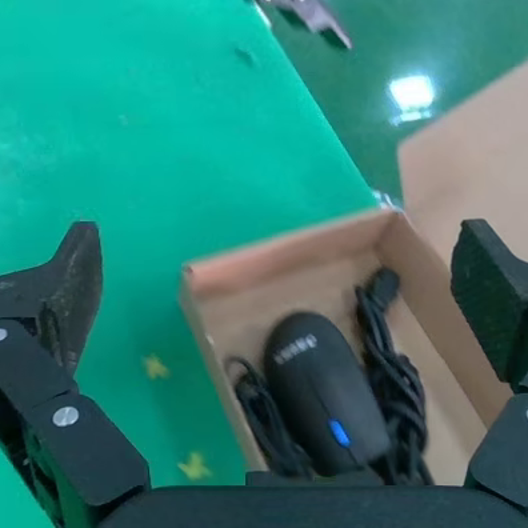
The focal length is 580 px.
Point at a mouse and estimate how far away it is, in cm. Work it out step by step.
Location: (320, 388)
Edges: (281, 412), (365, 374)
Apparent span = sqrt((365 - 281)^2 + (412 - 374)^2) = 92 px
True span: about 6.2 cm
Depth = focal length * true span / apparent span = 580 * 6.2 / 92 = 39.1 cm
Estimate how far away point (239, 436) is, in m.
0.387
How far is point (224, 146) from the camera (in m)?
0.563
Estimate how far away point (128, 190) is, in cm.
49.7
